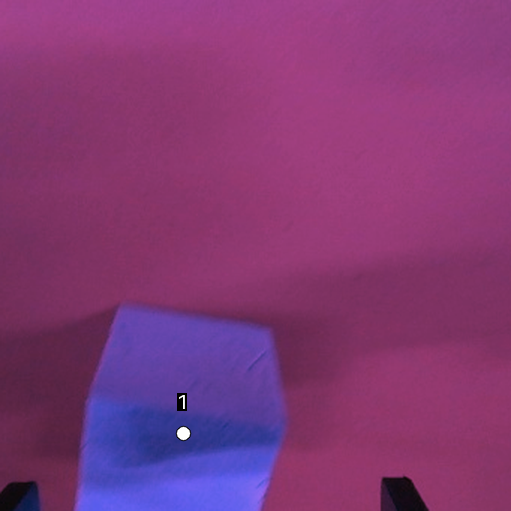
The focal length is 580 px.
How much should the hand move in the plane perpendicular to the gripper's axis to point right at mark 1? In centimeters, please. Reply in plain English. The in-plane displacement between the gripper axis and mark 1 amounts to 0.8 centimetres to the left and 1.6 centimetres up.
